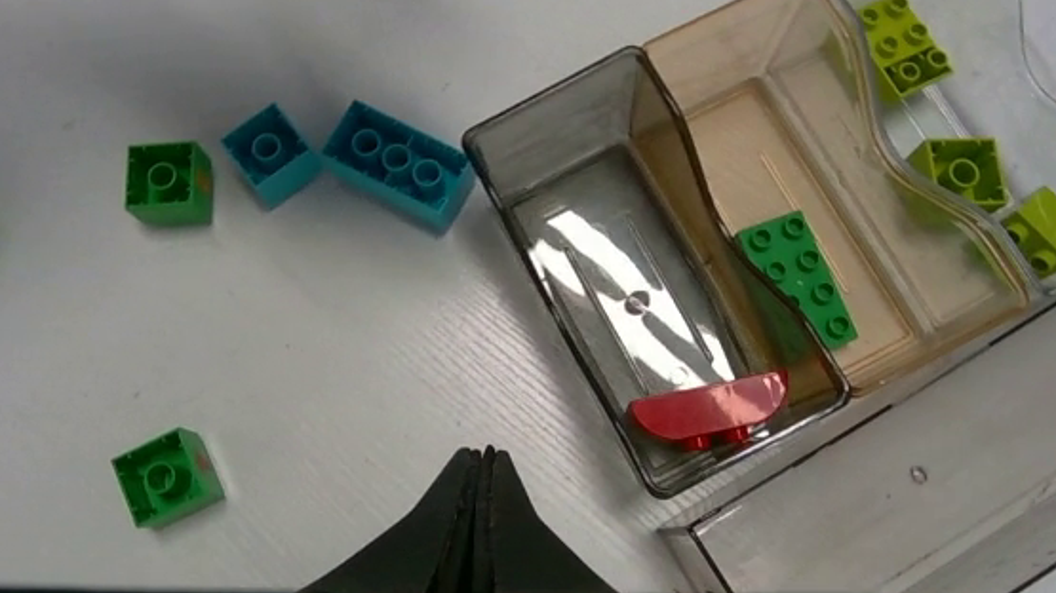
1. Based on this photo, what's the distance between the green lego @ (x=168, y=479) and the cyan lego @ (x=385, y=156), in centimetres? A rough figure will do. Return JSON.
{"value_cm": 17}
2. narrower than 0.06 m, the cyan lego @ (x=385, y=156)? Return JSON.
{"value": true}
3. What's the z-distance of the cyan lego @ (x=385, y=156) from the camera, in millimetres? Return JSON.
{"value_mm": 336}
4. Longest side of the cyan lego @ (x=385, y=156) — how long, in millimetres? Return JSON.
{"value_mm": 67}
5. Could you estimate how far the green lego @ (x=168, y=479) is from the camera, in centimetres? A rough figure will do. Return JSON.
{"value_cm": 32}
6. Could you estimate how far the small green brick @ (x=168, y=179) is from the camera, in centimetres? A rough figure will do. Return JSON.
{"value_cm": 35}
